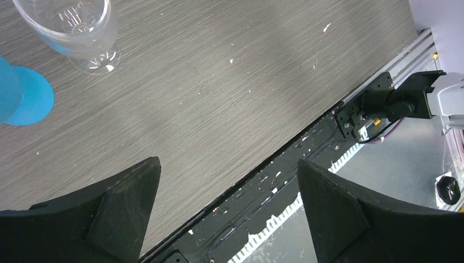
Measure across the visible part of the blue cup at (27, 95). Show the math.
Actual span ≈ 7.2 cm
Edges: (27, 68), (27, 124)
Span in the image = 124 - 68 = 56 px
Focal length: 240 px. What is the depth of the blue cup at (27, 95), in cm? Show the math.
Distance from the camera = focal length · actual span / span in the image = 240 · 7.2 / 56 = 30.9 cm
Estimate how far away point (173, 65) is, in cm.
37.2
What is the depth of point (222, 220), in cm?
43.0
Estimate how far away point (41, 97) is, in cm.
30.5
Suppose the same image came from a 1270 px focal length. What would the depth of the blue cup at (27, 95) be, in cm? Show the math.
Distance from the camera = focal length · actual span / span in the image = 1270 · 7.2 / 56 = 163.3 cm
